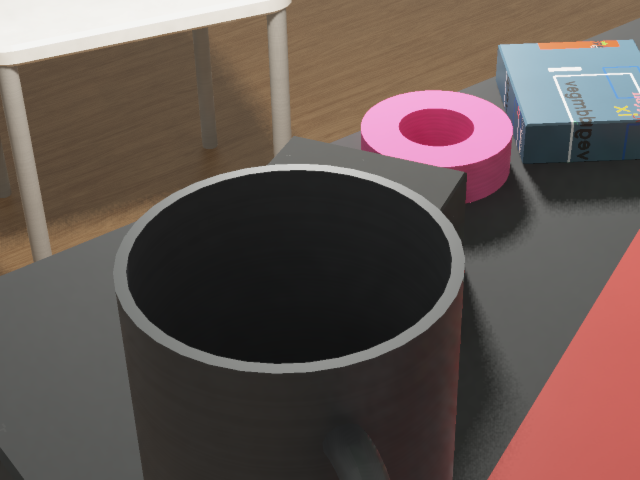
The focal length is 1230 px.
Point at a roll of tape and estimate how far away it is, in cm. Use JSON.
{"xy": [444, 128], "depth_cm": 54.0}
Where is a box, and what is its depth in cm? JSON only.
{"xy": [572, 100], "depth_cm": 53.6}
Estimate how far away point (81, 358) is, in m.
0.43
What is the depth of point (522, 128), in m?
0.53
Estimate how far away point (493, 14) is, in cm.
268.7
